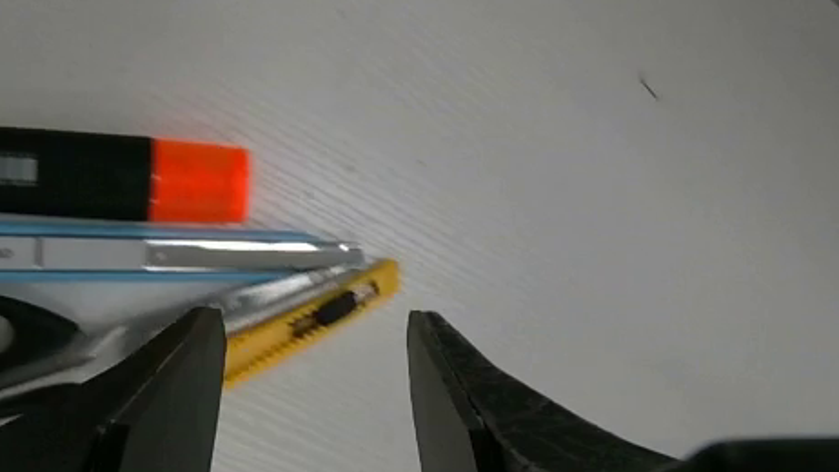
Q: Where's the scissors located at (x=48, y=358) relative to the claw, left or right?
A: Left.
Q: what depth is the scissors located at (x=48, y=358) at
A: 22.3 centimetres.
